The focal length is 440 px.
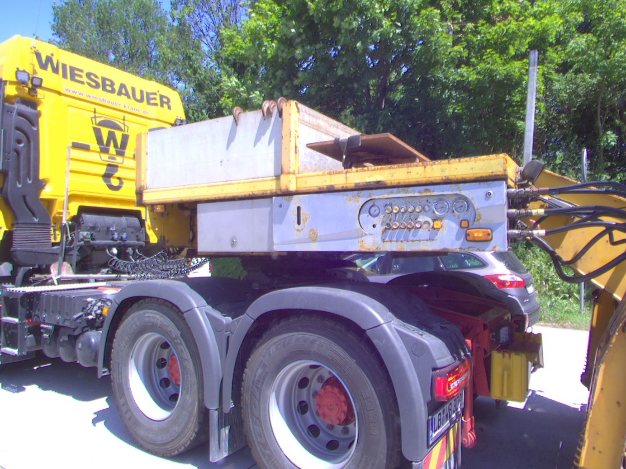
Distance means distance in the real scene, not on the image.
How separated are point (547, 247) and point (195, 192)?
79.2 inches

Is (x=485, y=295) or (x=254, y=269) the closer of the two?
(x=254, y=269)

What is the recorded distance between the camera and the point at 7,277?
16.2 feet

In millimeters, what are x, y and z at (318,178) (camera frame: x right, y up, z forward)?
(31, 292, 2392)

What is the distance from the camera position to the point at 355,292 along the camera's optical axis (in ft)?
13.4

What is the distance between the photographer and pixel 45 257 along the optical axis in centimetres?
493

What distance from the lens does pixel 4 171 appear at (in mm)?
4708

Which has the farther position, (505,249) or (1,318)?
(1,318)

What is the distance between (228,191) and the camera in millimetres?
2646

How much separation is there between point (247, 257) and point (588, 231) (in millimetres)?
1916

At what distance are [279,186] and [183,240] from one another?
1.25 m

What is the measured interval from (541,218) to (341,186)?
3.16 feet

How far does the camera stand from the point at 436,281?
383 cm

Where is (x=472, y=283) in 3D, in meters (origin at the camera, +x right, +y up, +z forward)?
(1.35, -0.40, 3.70)

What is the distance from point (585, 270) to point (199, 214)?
239 cm

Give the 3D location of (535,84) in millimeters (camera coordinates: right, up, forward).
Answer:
(1136, 737, 2204)

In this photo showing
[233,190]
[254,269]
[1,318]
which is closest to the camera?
[233,190]

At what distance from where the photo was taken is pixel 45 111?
5.05m

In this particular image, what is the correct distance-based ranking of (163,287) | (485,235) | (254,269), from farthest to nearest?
(163,287) > (254,269) > (485,235)

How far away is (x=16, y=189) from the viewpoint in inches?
187

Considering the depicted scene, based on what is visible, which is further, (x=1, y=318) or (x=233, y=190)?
(x=1, y=318)

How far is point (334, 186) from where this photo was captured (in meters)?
2.34

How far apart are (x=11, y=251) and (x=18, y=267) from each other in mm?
185
